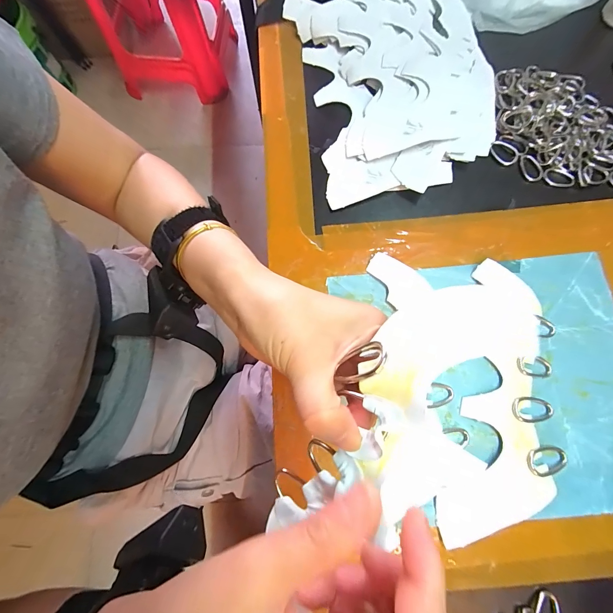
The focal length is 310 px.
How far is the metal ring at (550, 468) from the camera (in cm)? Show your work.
Opposite edges: (526, 461), (567, 461)
True span ~ 3.1 cm
Span in the image = 567 - 526 = 41 px
Depth = focal length * true span / span in the image = 310 * 3.1 / 41 = 23.4 cm
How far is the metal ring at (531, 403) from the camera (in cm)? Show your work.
Opposite edges: (512, 409), (553, 409)
True span ~ 3.3 cm
Span in the image = 553 - 512 = 41 px
Depth = focal length * true span / span in the image = 310 * 3.3 / 41 = 25.0 cm
